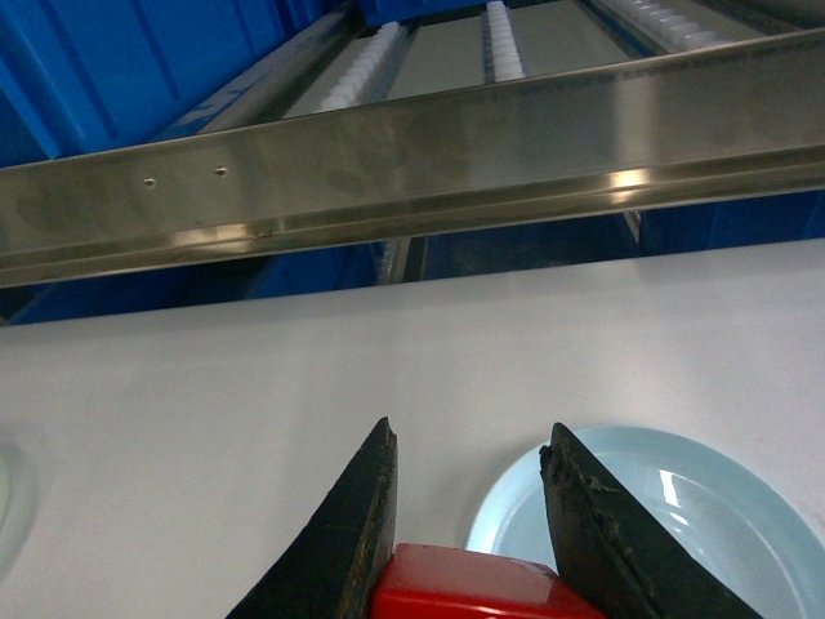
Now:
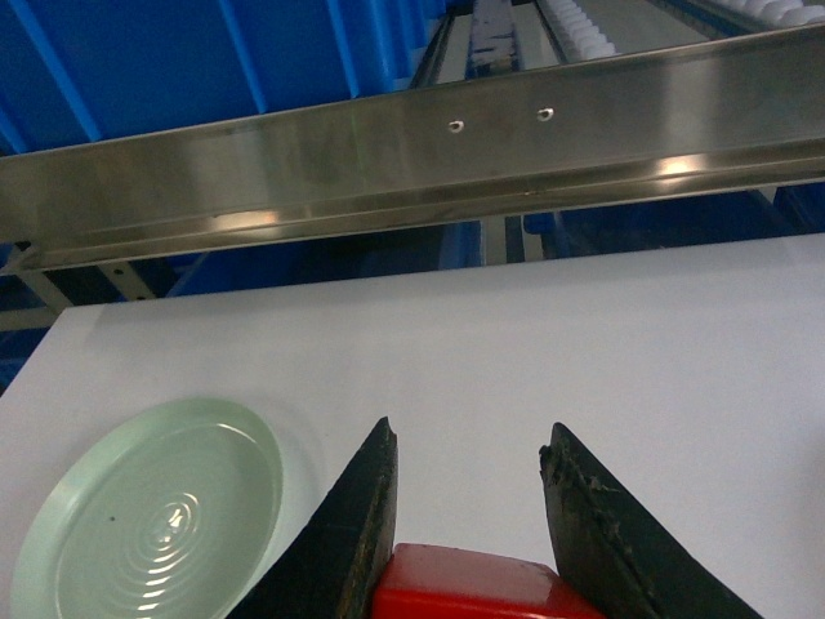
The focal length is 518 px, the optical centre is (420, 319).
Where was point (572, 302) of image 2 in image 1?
[318, 336]
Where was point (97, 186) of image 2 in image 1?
out of view
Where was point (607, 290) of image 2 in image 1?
[352, 325]
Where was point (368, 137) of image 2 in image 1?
[82, 191]
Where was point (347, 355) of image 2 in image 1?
[111, 386]
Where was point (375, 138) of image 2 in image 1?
[90, 193]
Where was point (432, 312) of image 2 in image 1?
[197, 345]
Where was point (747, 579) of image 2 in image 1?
hidden
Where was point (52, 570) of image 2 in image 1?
out of view
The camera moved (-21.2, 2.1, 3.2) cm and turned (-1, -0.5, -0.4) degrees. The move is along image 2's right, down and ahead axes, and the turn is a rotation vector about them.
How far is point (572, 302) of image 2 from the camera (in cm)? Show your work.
Match in image 1: (318, 336)
Lens distortion: small
Corrected for the turn = (318, 336) rotated by (1, 0.5, 0.4) degrees = (323, 326)
Shift in x = 323 − 572 = -249 px
Pixels from centre = 323 − 420 = -97 px
Depth = (focal length × move right − pixels from centre × move ahead) / shift = (518 × (-21.2) − (-97) × 3.2) / (-249) = (-10981.6 − (-310.4)) / (-249) = -10671.2 / (-249) = 42.9 cm
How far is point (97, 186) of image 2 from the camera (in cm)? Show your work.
Match in image 1: out of view, so can't triangulate
Estimated depth ≈ 39.8 cm
